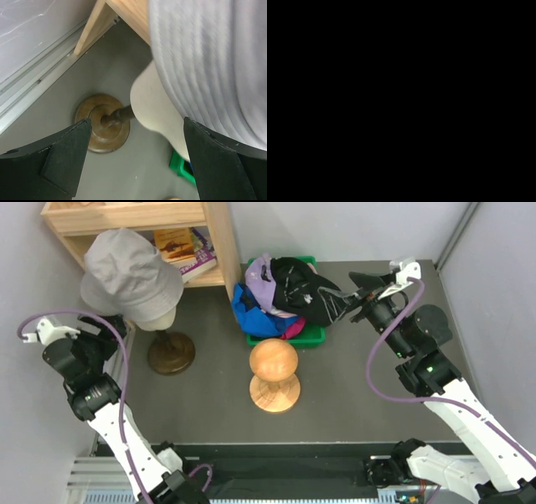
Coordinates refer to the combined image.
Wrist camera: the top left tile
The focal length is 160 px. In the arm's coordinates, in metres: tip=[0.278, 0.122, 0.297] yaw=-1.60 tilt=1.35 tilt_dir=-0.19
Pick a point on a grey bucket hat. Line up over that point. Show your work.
Grey bucket hat: at (208, 62)
Where the gripper would land: (63, 151)
Offset right in the picture ≈ 0.009 m
Offset up in the picture ≈ 0.024 m
Picture right, in the arm's axes = (cos(yaw), sin(yaw)) = (cos(-1.60), sin(-1.60)) = (-0.029, -1.000)
Picture up, in the arm's axes = (-sin(yaw), cos(yaw)) = (1.000, -0.029)
Move = offset right × picture right + offset up × picture up = 0.009 × (-0.029, -1.000) + 0.024 × (1.000, -0.029) = (0.024, -0.010) m
Target = tip + move = (0.278, 0.122) + (0.024, -0.010) = (0.302, 0.112) m
Length of the move = √(0.024² + (-0.010)²) = 0.026 m
Lined up to begin with (within 0.02 m)? 0.026 ≥ 0.02, so no
